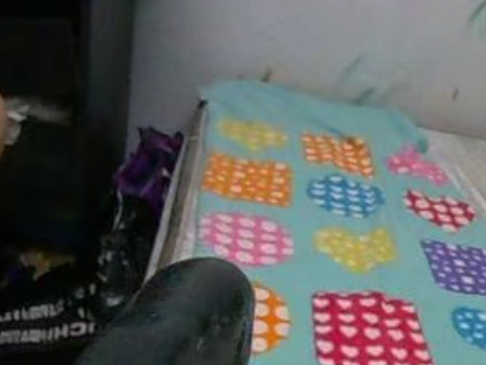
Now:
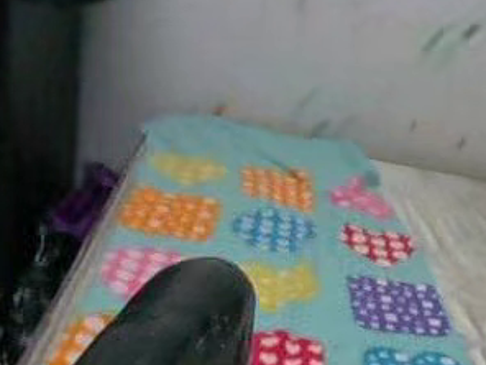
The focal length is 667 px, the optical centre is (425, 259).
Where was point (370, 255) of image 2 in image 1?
[435, 221]
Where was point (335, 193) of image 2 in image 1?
[393, 160]
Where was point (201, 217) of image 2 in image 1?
[276, 183]
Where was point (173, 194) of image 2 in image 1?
[245, 160]
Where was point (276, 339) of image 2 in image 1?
[373, 300]
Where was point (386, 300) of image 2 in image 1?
[459, 263]
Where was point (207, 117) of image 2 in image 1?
[258, 83]
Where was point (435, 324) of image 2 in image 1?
out of view
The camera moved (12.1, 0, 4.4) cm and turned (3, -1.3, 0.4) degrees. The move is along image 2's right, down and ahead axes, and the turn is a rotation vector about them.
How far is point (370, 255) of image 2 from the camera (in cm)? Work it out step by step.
Match in image 1: (435, 221)
Lens distortion: small
With the camera's turn undone = (435, 221) rotated by (-3, 1.3, -0.4) degrees = (450, 256)
Disparity in x = 450 - 370 = 80 px
Pixels from centre = 450 - 425 = 25 px
Depth = (focal length × move right - pixels from centre × move ahead) / disparity = (667 × 12.1 - 25 × 4.4) / 80 = (8070.7 - 110) / 80 = 7960.7 / 80 = 99.5 cm
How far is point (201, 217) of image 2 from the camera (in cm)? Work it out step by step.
Match in image 1: (276, 183)
Lens distortion: small
With the camera's turn undone = (276, 183) rotated by (-3, 1.3, -0.4) degrees = (292, 219)
Disparity in x = 292 - 201 = 91 px
Pixels from centre = 292 - 425 = -133 px
Depth = (focal length × move right - pixels from centre × move ahead) / disparity = (667 × 12.1 - (-133) × 4.4) / 91 = (8070.7 - (-585.2)) / 91 = 8655.9 / 91 = 95.1 cm
